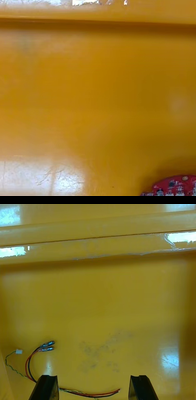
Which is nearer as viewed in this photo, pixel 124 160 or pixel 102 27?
pixel 102 27

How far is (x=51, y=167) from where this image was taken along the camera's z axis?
251mm

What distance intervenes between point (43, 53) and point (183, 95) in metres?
0.131

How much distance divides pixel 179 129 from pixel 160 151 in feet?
0.097

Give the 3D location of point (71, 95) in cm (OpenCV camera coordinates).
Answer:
(-2.3, -0.2, 22.6)

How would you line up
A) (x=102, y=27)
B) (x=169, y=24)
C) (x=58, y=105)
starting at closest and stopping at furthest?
(x=169, y=24)
(x=102, y=27)
(x=58, y=105)

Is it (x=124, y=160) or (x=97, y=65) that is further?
(x=124, y=160)

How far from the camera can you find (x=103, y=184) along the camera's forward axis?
0.846 feet

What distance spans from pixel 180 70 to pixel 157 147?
0.079 meters

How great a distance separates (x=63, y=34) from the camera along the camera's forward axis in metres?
0.208

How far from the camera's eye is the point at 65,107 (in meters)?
0.230

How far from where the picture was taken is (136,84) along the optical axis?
0.223 m

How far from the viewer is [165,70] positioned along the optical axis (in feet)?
0.717

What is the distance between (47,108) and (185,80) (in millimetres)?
128

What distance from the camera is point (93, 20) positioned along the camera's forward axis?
0.147 metres

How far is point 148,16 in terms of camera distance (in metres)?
0.144

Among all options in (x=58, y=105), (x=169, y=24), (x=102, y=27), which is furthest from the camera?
(x=58, y=105)

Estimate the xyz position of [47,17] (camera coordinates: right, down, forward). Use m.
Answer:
(-0.029, -0.046, 0.145)

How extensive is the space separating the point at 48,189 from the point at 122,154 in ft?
0.286

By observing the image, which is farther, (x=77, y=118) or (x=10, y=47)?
(x=77, y=118)

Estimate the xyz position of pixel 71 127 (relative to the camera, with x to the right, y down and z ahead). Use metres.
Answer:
(-0.025, 0.029, 0.236)

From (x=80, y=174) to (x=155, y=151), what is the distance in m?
0.081

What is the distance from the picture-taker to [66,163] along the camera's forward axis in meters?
0.249
